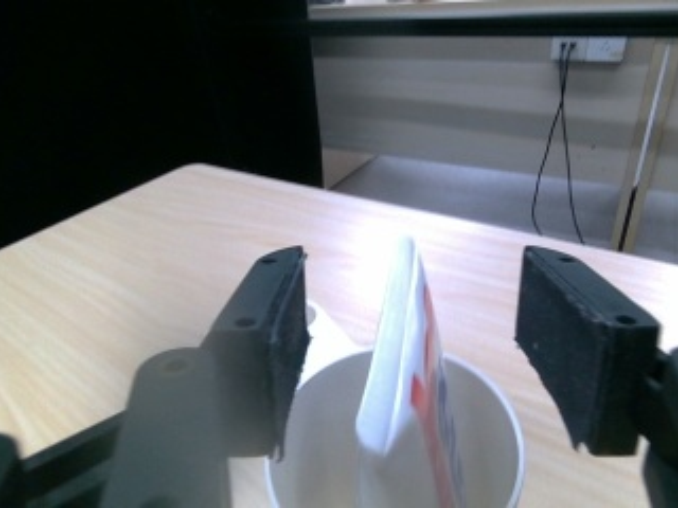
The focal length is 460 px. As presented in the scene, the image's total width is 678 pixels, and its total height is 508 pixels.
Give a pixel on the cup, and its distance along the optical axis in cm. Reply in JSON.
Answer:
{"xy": [496, 449], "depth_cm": 14.7}

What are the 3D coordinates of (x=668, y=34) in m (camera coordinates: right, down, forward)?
(0.581, -0.388, 0.766)

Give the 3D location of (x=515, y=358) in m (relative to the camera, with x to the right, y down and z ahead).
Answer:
(0.111, 0.066, 0.281)

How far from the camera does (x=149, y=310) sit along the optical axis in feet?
1.24

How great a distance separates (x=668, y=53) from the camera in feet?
3.52

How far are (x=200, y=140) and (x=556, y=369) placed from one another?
1.59 m

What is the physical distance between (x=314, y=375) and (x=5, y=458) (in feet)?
0.37

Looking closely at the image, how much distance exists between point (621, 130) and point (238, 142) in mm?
1187

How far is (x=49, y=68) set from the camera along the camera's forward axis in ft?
3.84

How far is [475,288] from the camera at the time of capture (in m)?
0.34

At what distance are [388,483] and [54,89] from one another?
139.2cm

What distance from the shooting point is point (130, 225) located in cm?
51.4

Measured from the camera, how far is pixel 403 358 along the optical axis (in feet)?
0.30

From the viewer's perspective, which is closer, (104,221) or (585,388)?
(585,388)

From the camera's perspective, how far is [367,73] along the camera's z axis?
62.22 inches

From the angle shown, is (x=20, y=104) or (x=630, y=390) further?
(x=20, y=104)

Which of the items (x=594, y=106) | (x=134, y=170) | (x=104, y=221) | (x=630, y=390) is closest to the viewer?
(x=630, y=390)

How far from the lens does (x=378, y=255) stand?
1.312 ft

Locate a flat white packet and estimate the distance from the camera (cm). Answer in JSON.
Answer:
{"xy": [401, 360], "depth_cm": 9.1}
